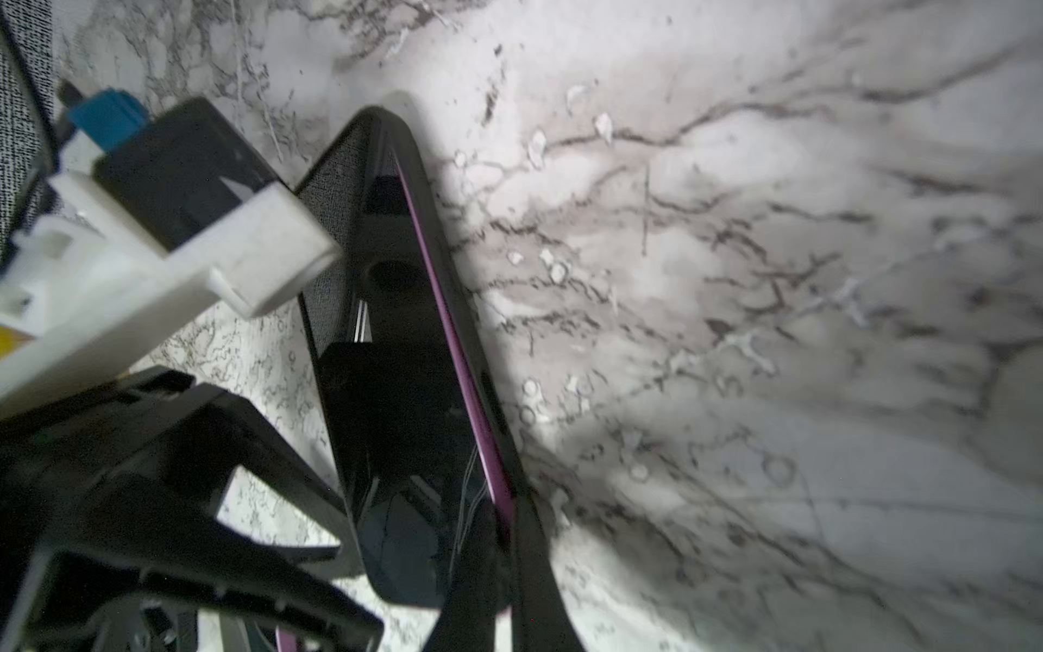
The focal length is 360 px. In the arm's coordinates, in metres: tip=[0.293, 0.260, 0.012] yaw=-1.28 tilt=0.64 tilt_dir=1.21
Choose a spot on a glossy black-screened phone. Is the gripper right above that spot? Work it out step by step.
Glossy black-screened phone: at (395, 422)
Going straight down, the gripper lands at: (529, 492)
Error right in the image ≈ -0.045 m
Error up in the image ≈ 0.013 m
Image right, in the arm's axes = (cos(yaw), sin(yaw)) = (cos(-1.28), sin(-1.28)) = (0.287, -0.958)
Image up, in the arm's axes = (-sin(yaw), cos(yaw)) = (0.958, 0.287)
Move = error right × image right + error up × image up = -0.045 × (0.287, -0.958) + 0.013 × (0.958, 0.287) = (0.000, 0.047) m
Goal = tip + move = (0.293, 0.260) + (0.000, 0.047) = (0.293, 0.307) m
Distance to move = √(0.000² + 0.047²) = 0.047 m
Lined up (within 0.02 m)? 0.047 ≥ 0.02, so no
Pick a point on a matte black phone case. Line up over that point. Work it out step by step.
Matte black phone case: at (479, 367)
Going straight down, the gripper lands at: (529, 492)
Error right in the image ≈ -0.014 m
Error up in the image ≈ 0.034 m
Image right, in the arm's axes = (cos(yaw), sin(yaw)) = (cos(-1.28), sin(-1.28)) = (0.287, -0.958)
Image up, in the arm's axes = (-sin(yaw), cos(yaw)) = (0.958, 0.287)
Move = error right × image right + error up × image up = -0.014 × (0.287, -0.958) + 0.034 × (0.958, 0.287) = (0.029, 0.023) m
Goal = tip + move = (0.293, 0.260) + (0.029, 0.023) = (0.322, 0.283) m
Distance to move = √(0.029² + 0.023²) = 0.037 m
Already lined up (within 0.02 m)? 0.037 ≥ 0.02, so no
